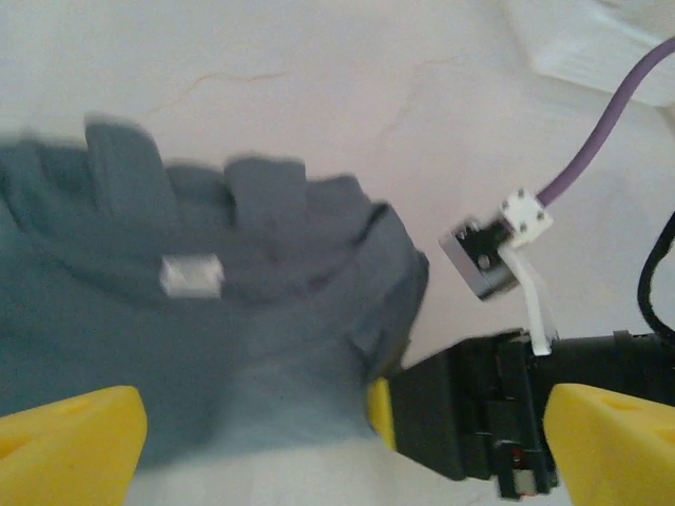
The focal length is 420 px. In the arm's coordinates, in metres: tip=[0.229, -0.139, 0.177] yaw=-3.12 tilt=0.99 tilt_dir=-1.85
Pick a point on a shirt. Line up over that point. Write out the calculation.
Shirt: pixel (212, 349)
Going straight down, the gripper lands at: (225, 441)
Error right in the picture ≈ -0.014 m
Error up in the picture ≈ 0.047 m
Picture right, in the arm's axes = (cos(yaw), sin(yaw)) = (cos(-3.12), sin(-3.12)) = (-1.000, -0.022)
Picture up, in the arm's axes = (-sin(yaw), cos(yaw)) = (0.022, -1.000)
Move = error right × picture right + error up × picture up = -0.014 × (-1.000, -0.022) + 0.047 × (0.022, -1.000) = (0.015, -0.047) m
Target = tip + move = (0.229, -0.139) + (0.015, -0.047) = (0.244, -0.186) m
Length of the move = √(0.015² + (-0.047)²) = 0.049 m
Already lined up (within 0.02 m)? 0.049 ≥ 0.02, so no
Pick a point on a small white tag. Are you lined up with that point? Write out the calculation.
Small white tag: pixel (191, 276)
Going straight down, the gripper lands at: (225, 441)
Error right in the picture ≈ -0.032 m
Error up in the picture ≈ 0.088 m
Picture right, in the arm's axes = (cos(yaw), sin(yaw)) = (cos(-3.12), sin(-3.12)) = (-1.000, -0.022)
Picture up, in the arm's axes = (-sin(yaw), cos(yaw)) = (0.022, -1.000)
Move = error right × picture right + error up × picture up = -0.032 × (-1.000, -0.022) + 0.088 × (0.022, -1.000) = (0.034, -0.087) m
Target = tip + move = (0.229, -0.139) + (0.034, -0.087) = (0.263, -0.226) m
Length of the move = √(0.034² + (-0.087)²) = 0.093 m
Lined up (within 0.02 m)? 0.093 ≥ 0.02, so no
